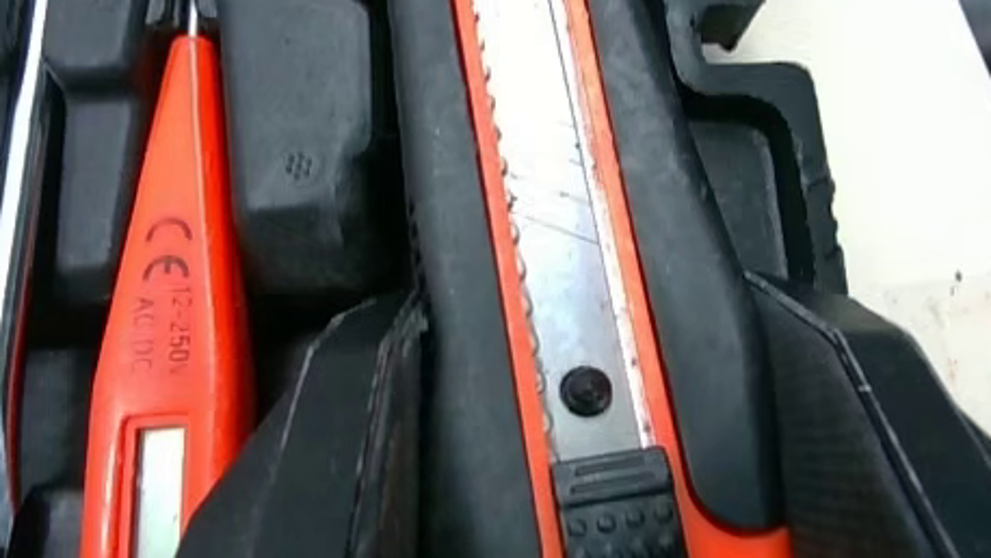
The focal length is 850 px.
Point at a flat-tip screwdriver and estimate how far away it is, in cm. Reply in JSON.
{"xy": [5, 327], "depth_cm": 9.7}
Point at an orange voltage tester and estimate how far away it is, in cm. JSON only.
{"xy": [169, 368], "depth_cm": 9.1}
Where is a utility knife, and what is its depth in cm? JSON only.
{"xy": [578, 301], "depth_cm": 9.0}
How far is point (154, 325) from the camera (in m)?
0.09
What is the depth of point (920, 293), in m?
0.14
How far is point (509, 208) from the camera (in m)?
0.09
